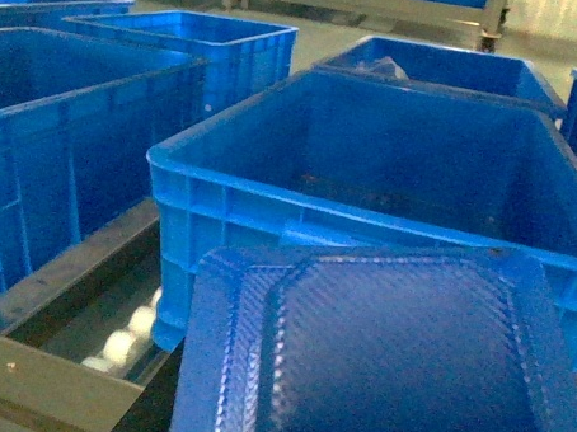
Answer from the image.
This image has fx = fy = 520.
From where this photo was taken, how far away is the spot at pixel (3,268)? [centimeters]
Around 44.3 cm.
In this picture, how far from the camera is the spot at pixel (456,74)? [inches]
Around 42.1 in.
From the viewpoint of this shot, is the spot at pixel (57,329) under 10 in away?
No.
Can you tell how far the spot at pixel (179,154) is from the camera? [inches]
Around 14.8 in.
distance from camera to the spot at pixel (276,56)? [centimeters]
Around 106.9 cm.
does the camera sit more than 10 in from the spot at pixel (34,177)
Yes.
